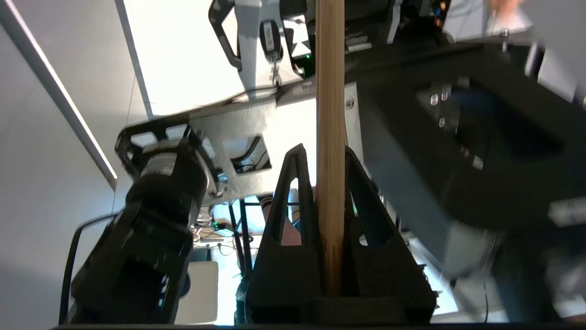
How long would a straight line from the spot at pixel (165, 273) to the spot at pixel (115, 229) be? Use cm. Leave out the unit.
6.7
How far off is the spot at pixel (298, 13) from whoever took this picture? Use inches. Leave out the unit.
21.7
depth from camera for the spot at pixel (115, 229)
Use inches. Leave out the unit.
11.6
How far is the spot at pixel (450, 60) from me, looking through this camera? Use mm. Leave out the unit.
327
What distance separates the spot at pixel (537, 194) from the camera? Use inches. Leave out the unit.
6.7
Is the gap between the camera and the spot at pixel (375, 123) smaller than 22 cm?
No.
